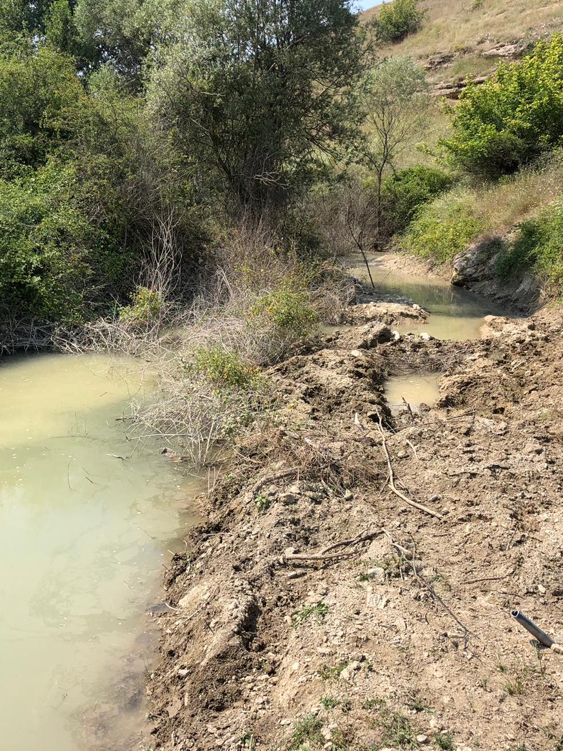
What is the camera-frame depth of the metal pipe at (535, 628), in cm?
363.9
